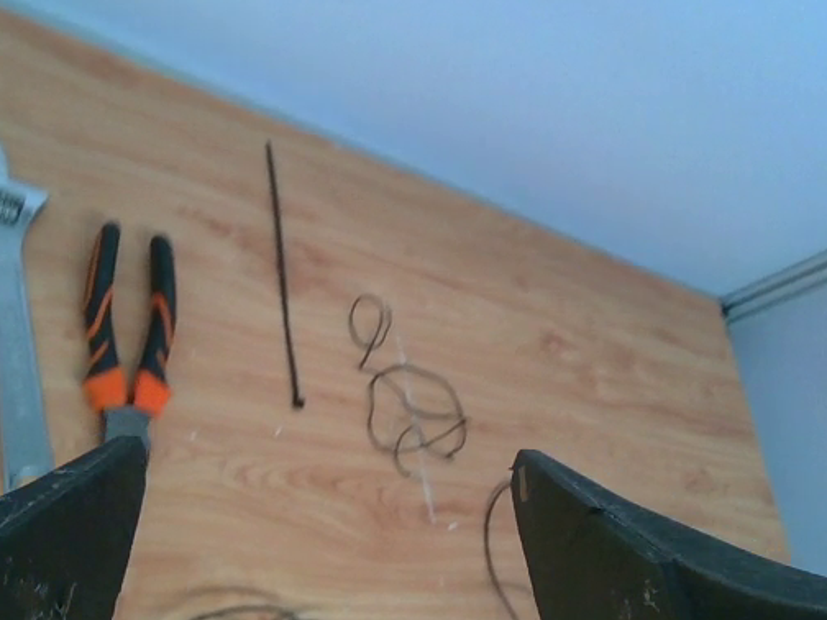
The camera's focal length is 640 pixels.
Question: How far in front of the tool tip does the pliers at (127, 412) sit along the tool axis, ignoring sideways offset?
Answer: 6.1 inches along the approach axis.

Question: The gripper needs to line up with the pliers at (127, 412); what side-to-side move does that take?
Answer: About 5.0 inches to the left, I think.

